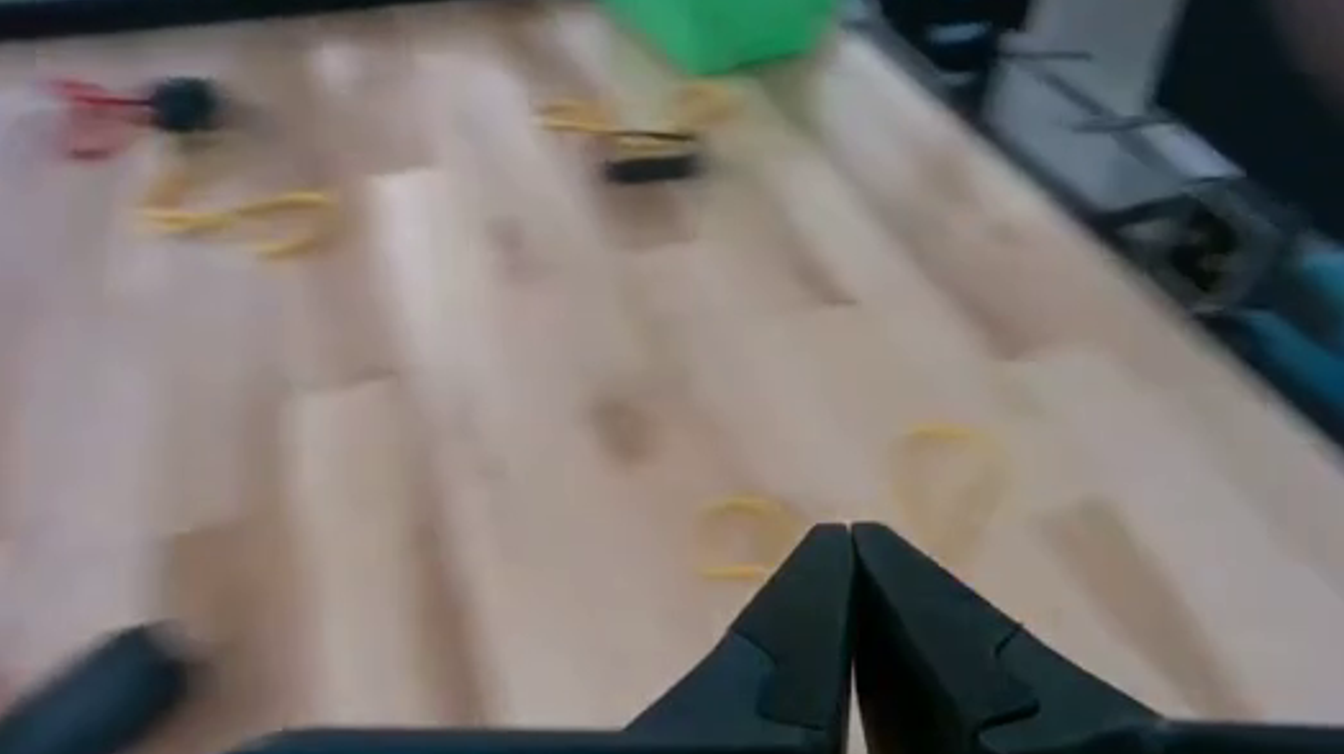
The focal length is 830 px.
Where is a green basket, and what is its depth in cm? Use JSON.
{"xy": [732, 11], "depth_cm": 47.0}
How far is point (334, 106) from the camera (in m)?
0.44
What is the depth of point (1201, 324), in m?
0.36
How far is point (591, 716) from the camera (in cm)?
23.2
